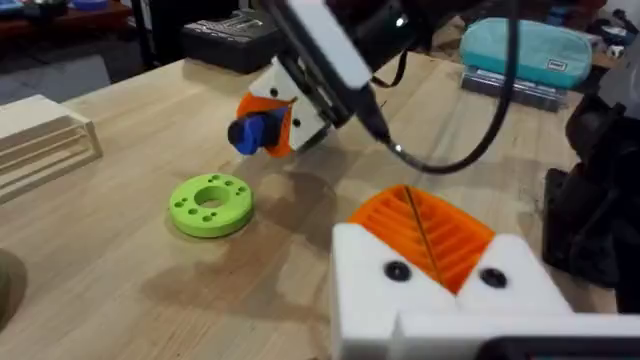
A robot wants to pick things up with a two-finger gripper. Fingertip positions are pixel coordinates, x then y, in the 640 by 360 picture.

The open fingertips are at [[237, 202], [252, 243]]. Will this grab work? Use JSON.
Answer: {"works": false, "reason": "finger_hits_object"}

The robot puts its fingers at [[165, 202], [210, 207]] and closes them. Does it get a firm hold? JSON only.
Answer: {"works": true}

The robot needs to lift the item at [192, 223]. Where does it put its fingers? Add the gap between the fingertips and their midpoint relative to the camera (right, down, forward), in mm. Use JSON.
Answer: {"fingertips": [[212, 206], [219, 249]], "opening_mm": 66, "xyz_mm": [-107, 45, 385]}

